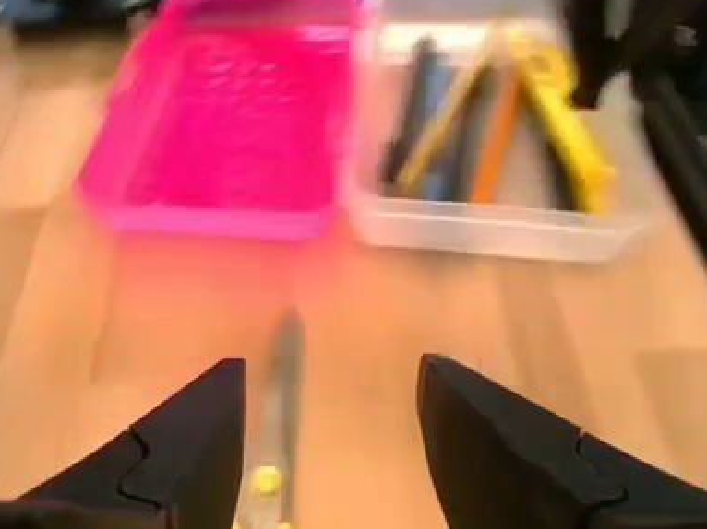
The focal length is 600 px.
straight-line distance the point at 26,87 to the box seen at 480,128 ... 311 mm
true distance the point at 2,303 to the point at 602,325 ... 287 mm
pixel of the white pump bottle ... no white pump bottle in this image
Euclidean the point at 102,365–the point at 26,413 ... 39 mm
